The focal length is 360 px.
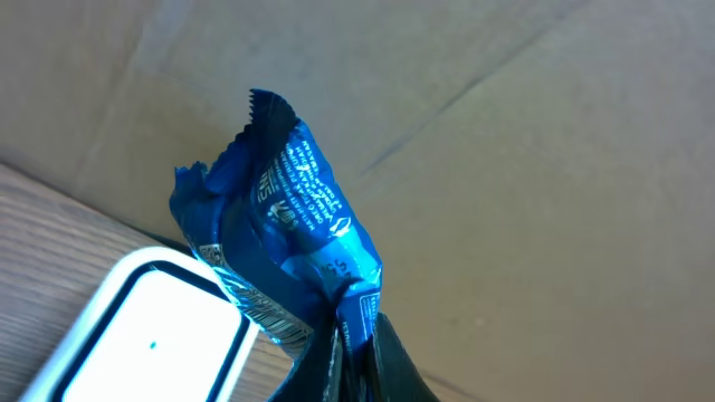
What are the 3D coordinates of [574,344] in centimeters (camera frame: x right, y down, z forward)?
(21.6, 14.2, 35.2)

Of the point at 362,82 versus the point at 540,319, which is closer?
the point at 362,82

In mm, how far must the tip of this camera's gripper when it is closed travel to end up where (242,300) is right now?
30

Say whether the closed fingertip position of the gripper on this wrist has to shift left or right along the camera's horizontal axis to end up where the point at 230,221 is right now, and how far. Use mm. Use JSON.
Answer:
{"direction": "left", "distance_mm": 31}

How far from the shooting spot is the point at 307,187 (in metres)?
0.084

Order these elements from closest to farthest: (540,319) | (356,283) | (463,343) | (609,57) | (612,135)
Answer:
(356,283), (609,57), (612,135), (540,319), (463,343)

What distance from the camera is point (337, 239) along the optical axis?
0.083 meters

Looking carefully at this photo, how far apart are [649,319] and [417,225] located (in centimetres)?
23.4

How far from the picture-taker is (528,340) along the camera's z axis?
1.160ft

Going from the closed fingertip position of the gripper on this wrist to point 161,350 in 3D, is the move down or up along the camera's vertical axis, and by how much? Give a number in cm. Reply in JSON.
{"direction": "down", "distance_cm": 4.4}

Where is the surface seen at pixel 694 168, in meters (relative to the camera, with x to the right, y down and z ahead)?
(0.197, -0.018, 0.208)

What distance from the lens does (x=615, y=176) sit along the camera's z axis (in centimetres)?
21.8

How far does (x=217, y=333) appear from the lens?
206 mm

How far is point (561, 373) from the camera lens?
0.394m

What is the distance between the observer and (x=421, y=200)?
0.806 feet

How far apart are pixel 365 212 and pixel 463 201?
0.220ft

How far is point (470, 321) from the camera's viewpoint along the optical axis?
341 mm

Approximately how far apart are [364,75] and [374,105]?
0.72 inches

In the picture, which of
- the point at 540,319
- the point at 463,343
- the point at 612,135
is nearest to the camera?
the point at 612,135

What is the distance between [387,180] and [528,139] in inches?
3.43

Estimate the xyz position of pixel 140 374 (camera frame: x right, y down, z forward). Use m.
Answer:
(-0.108, 0.089, 0.181)

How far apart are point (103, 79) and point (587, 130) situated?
275mm

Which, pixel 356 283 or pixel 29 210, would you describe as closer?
pixel 356 283

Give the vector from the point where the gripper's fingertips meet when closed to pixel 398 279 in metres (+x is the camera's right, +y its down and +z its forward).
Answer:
(0.038, 0.033, 0.212)

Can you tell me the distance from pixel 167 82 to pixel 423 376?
40.5 cm

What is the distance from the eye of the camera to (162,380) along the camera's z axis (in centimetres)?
18.6

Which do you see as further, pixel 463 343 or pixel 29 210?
pixel 463 343
